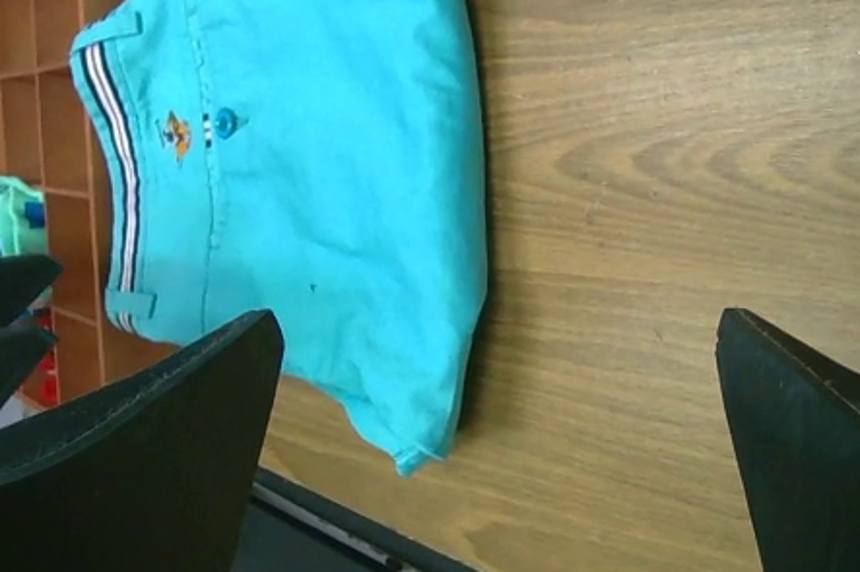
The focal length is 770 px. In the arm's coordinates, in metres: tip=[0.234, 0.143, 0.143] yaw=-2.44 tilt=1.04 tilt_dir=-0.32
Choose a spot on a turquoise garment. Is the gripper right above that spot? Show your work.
Turquoise garment: at (282, 92)
Going straight down, the gripper lands at: (775, 270)
Gap right in the picture ~ -0.236 m
Gap up in the picture ~ 0.078 m
Picture right, in the arm's axes = (cos(yaw), sin(yaw)) = (cos(-2.44), sin(-2.44)) = (-0.764, -0.645)
Picture up, in the arm's axes = (-sin(yaw), cos(yaw)) = (0.645, -0.764)
Move = gap right * picture right + gap up * picture up = -0.236 * (-0.764, -0.645) + 0.078 * (0.645, -0.764) = (0.231, 0.093) m
Goal = tip + move = (0.234, 0.143) + (0.231, 0.093) = (0.465, 0.236) m
Length of the move = sqrt(0.231**2 + 0.093**2) = 0.249 m
Lined up (within 0.02 m)? 0.249 >= 0.02, so no
